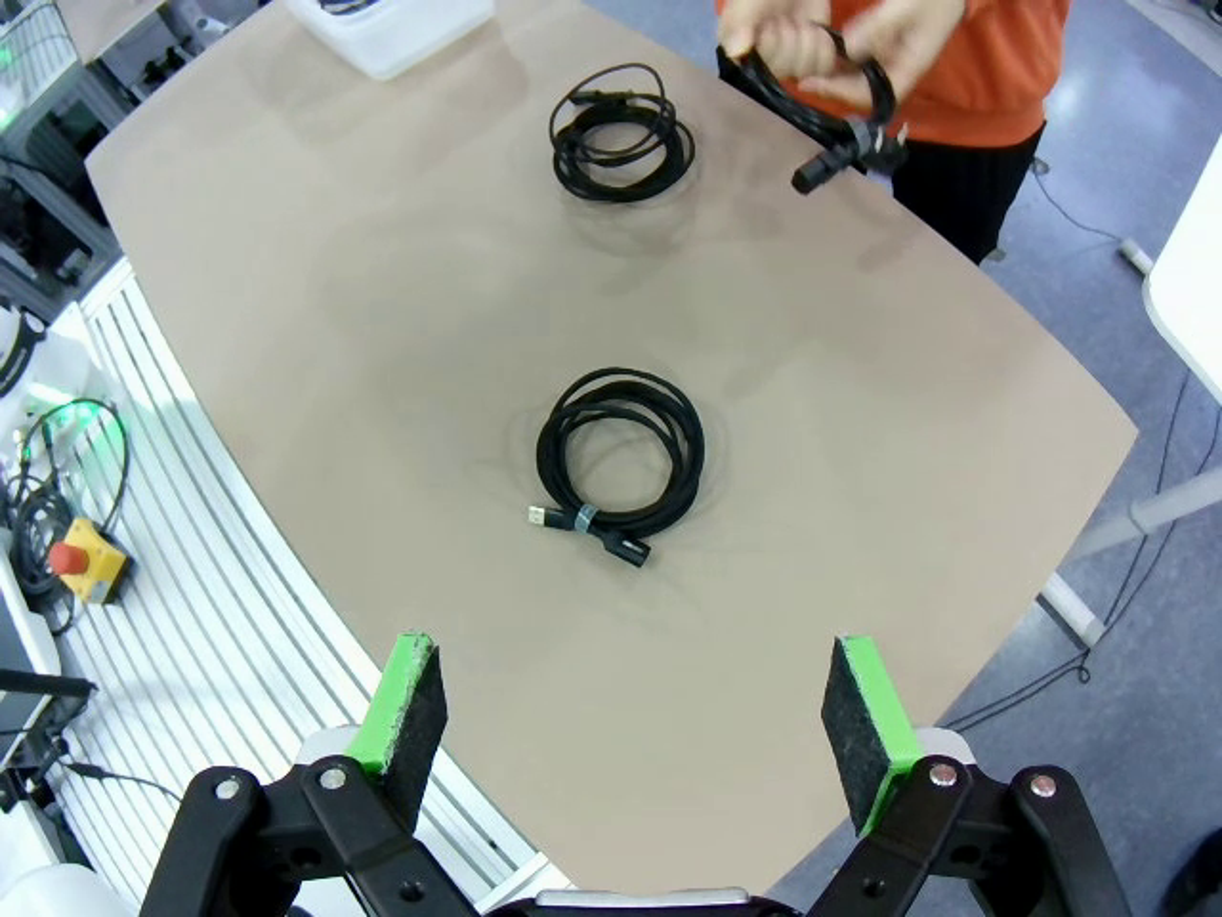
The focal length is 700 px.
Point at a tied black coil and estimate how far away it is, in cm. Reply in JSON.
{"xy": [642, 400], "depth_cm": 52.5}
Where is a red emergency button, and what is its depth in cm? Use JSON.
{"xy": [69, 562], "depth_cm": 61.1}
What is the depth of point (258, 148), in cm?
67.7
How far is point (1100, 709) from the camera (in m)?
1.195
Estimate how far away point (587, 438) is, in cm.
53.8
